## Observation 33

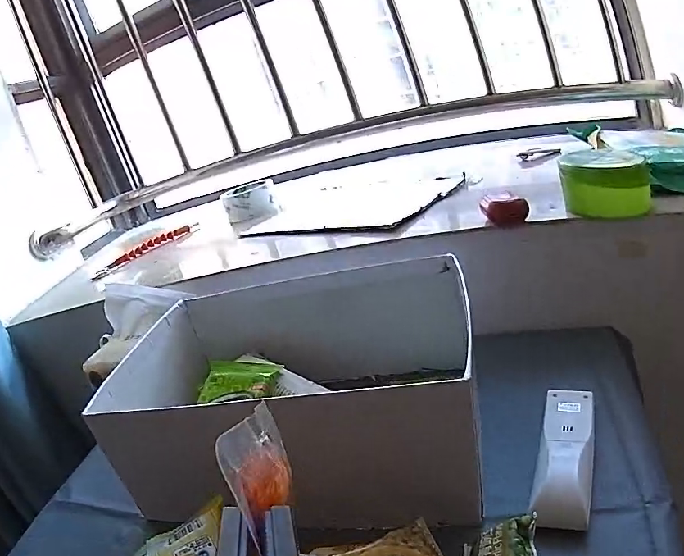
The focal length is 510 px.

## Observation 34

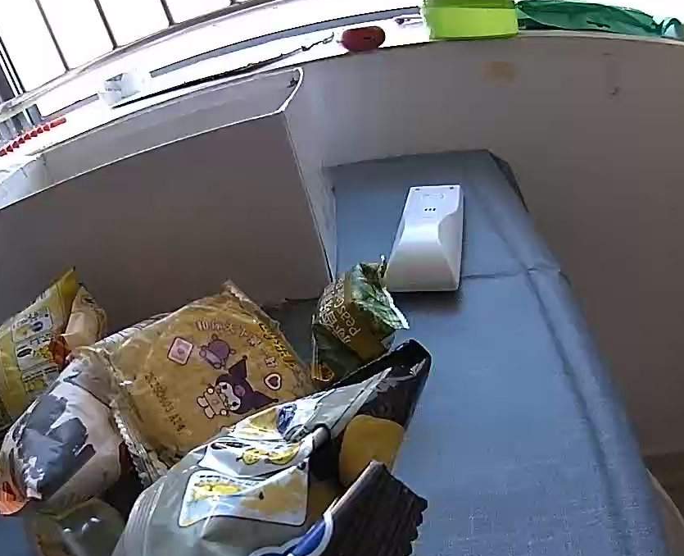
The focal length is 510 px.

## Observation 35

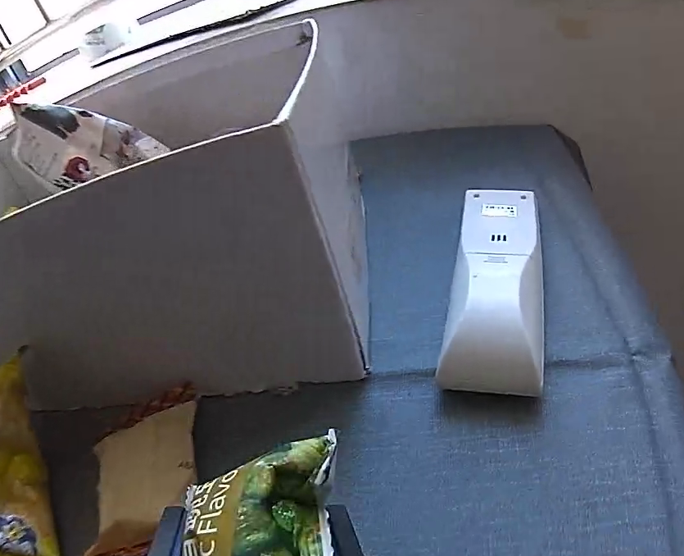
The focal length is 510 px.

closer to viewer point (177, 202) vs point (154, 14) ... point (177, 202)
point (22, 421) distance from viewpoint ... 19 cm
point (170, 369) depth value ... 22 cm
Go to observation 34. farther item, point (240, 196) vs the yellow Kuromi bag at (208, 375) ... point (240, 196)
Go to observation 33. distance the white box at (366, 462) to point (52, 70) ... 118 cm
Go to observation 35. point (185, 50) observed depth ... 38 cm
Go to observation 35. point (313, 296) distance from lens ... 19 cm
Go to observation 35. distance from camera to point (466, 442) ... 18 cm
